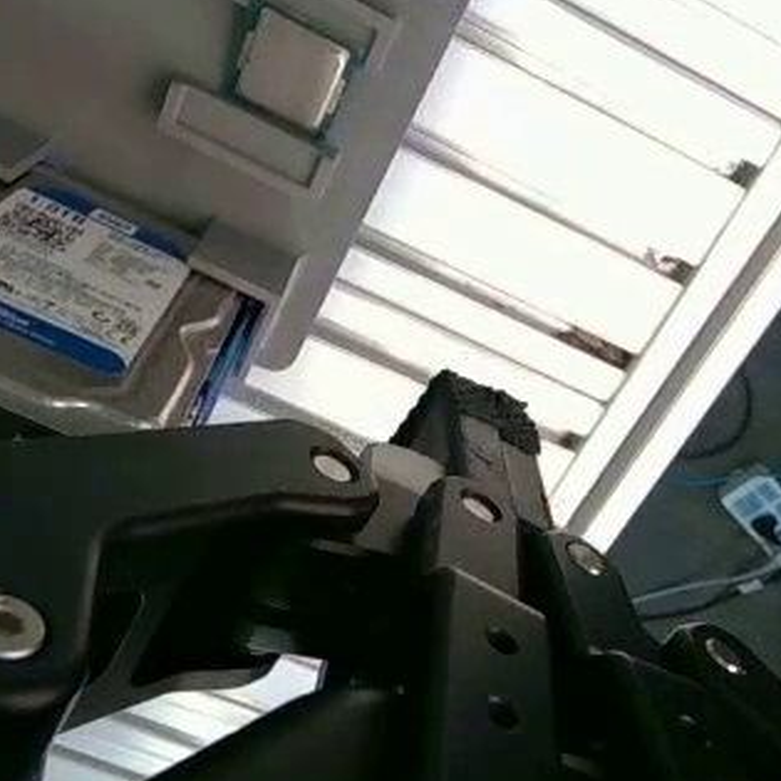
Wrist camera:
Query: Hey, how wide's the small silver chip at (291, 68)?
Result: 3.3 cm.
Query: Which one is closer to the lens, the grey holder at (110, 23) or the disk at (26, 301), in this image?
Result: The disk.
